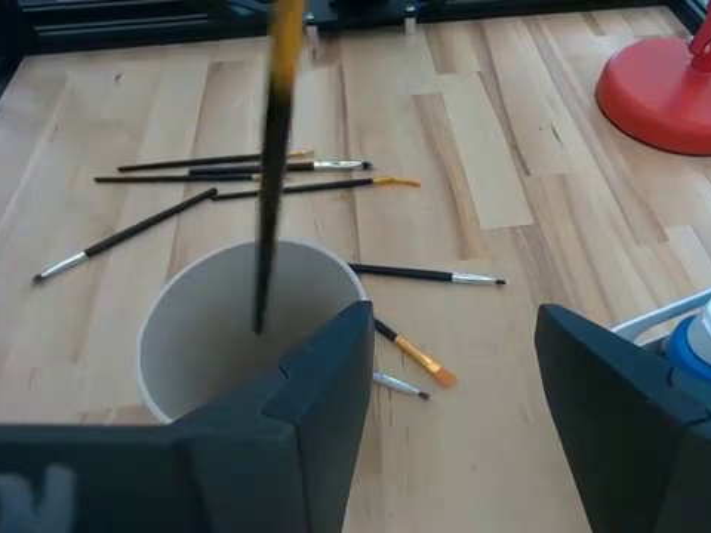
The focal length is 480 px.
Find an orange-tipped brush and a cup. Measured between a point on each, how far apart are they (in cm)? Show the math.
Orange-tipped brush: at (442, 375), depth ≈ 29.3 cm
Cup: at (202, 350), depth ≈ 21.3 cm
Gap across the image ≈ 11.5 cm
Depth gap = 29.3 - 21.3 = 8.0 cm
Total distance = √(gap across the image² + depth gap²) = √(11.5² + 8.0²) = 14.0 cm
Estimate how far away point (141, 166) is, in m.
0.401
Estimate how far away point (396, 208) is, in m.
0.377
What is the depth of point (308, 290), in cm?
21.7
